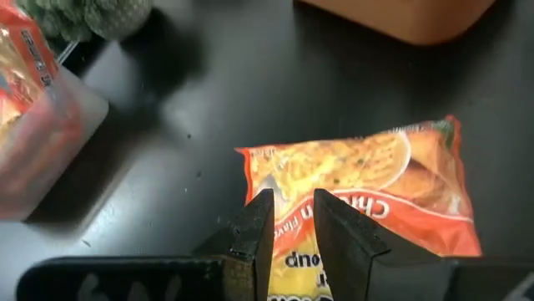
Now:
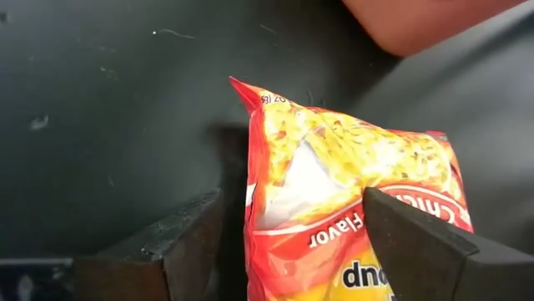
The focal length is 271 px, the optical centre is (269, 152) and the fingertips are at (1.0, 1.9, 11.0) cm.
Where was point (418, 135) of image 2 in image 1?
[386, 134]
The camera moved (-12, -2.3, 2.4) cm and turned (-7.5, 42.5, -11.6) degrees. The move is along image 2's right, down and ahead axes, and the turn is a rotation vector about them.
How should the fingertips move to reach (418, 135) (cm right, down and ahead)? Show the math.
In image 1: (386, 134)
Lens distortion: small
Without the rotation = (386, 134) rotated by (7.5, -42.5, 11.6) degrees = (181, 100)
Shift in x = 181 − 418 = -237 px
Pixels from centre = 181 − 269 = -88 px
Depth = (focal length × move right − pixels from centre × move ahead) / shift = (271 × (-12) − (-88) × 2.4) / (-237) = (-3252 − (-211.2)) / (-237) = -3040.8 / (-237) = 12.8 cm
Right of the camera = (x − centre x) × depth / focal length = (418 − 269) × 12.8 / 271 = 7.0 cm
Down from the camera = (y − centre y) × depth / focal length = (135 − 152) × 12.8 / 271 = -0.8 cm
From the fingertips = (right, down, depth) − fingertips = (7.0, -0.8, 12.8) − (1.0, 1.9, 11.0) = (6.0, -2.7, 1.8) cm
Between the fingers? no
